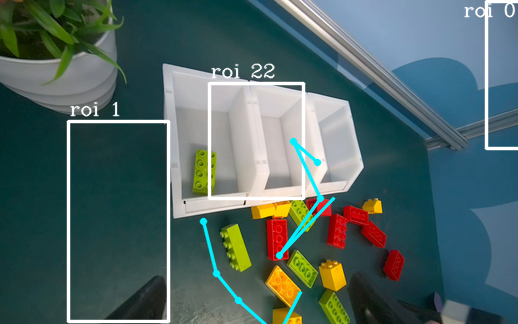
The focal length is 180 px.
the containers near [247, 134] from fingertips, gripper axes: 8 mm left, then 19 mm up, then 210 mm forward
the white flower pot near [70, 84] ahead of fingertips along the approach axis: 134 mm
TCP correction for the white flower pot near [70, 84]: 173 mm left, then 85 mm up
